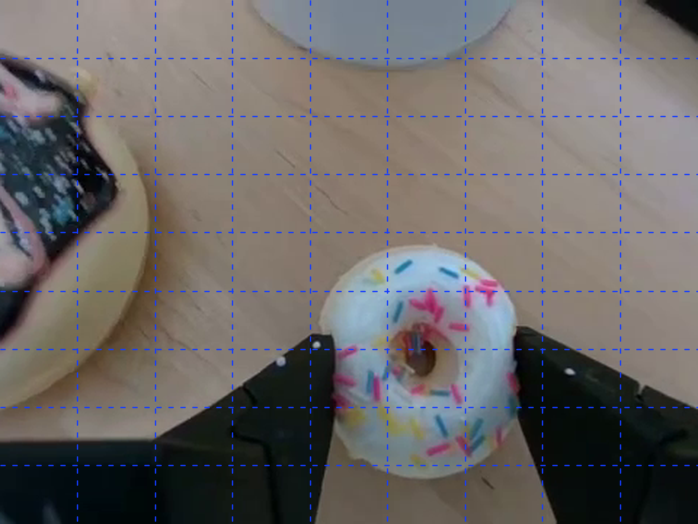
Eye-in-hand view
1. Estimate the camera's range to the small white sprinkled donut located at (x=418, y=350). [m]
0.097 metres
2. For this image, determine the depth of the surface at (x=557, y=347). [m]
0.090 metres
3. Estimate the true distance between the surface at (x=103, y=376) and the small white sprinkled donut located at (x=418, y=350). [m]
0.068 metres
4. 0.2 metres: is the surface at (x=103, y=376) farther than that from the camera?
no
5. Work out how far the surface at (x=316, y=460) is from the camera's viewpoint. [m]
0.081 metres
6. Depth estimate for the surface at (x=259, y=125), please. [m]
0.123 metres
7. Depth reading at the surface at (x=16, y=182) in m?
0.091 metres
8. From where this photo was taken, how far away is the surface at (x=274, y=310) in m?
0.108 metres
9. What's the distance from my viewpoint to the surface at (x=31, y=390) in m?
0.095 metres
